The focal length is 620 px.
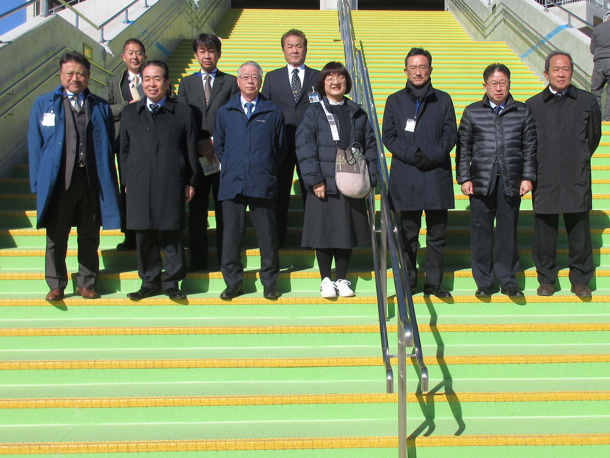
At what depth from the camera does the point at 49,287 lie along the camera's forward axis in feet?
15.1

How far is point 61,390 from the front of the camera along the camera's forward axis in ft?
12.5

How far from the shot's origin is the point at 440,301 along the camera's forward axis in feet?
14.4

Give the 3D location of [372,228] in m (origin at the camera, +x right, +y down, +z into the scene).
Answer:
(0.45, 0.00, 4.09)

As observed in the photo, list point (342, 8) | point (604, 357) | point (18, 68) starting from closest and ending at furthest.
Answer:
point (604, 357) < point (18, 68) < point (342, 8)

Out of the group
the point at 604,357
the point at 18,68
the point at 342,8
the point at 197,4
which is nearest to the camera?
the point at 604,357

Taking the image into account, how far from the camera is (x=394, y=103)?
177 inches

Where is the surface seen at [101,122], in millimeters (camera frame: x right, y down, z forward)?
(-1470, -776, 4576)

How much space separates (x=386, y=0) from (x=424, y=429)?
22.5 meters

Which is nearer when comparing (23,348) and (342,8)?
(23,348)

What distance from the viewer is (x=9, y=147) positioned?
601cm

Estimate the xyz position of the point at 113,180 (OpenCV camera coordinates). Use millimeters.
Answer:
(-1374, -351, 4552)

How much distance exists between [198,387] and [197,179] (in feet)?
4.97

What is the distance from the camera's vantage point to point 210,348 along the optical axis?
4.09 meters

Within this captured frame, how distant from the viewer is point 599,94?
7.42 meters

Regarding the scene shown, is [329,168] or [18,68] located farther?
[18,68]

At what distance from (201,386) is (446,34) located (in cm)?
1009

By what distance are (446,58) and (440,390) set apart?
24.0 feet

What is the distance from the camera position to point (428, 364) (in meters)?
3.80

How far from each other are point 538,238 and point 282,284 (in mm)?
1916

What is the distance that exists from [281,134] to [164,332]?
1.61 meters

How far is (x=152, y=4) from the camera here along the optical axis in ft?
31.0

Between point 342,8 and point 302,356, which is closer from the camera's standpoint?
point 302,356
